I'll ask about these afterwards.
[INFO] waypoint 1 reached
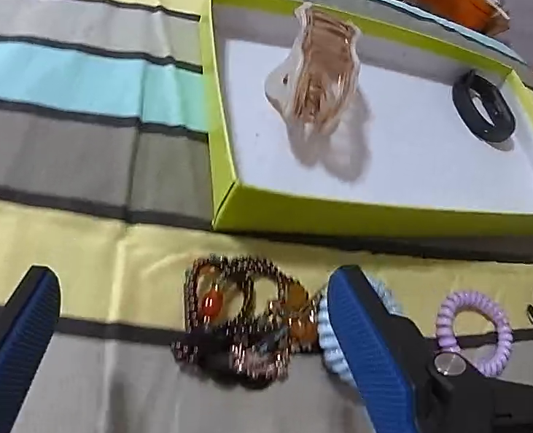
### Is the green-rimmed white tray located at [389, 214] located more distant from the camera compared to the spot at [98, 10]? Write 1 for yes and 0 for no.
0

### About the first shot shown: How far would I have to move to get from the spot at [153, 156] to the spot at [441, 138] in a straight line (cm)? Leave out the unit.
19.6

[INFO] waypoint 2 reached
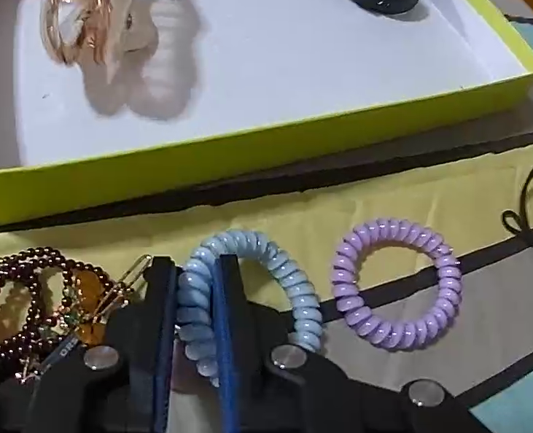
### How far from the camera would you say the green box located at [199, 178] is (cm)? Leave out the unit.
15.6

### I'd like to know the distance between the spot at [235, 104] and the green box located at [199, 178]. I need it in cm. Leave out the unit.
4.5

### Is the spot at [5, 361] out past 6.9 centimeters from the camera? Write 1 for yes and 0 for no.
1

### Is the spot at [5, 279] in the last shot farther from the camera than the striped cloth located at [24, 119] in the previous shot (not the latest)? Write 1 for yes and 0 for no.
0

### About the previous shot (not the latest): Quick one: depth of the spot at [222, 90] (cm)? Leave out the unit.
24.0

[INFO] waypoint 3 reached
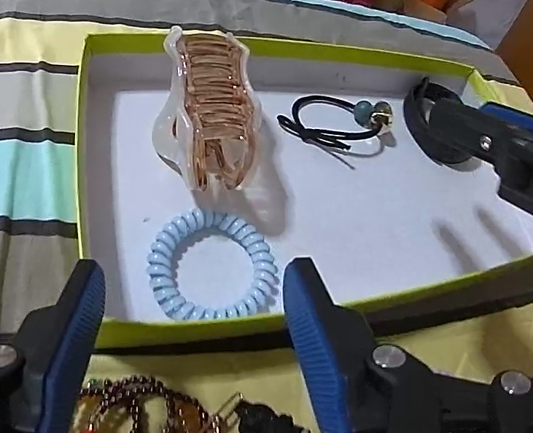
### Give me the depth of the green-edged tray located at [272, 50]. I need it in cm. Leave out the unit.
24.2

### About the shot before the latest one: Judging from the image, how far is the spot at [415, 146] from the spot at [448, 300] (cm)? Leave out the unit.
7.5

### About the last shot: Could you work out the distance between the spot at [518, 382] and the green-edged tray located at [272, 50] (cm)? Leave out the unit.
21.5

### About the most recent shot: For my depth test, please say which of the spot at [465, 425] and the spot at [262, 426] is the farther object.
spot at [262, 426]

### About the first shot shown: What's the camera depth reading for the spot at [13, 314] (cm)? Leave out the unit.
8.4

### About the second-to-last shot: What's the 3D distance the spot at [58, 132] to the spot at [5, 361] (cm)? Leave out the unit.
9.1

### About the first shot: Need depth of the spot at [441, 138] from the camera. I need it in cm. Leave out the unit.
29.0

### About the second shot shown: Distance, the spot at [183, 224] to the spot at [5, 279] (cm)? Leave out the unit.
6.5

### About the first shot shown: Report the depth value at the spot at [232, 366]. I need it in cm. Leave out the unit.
16.2

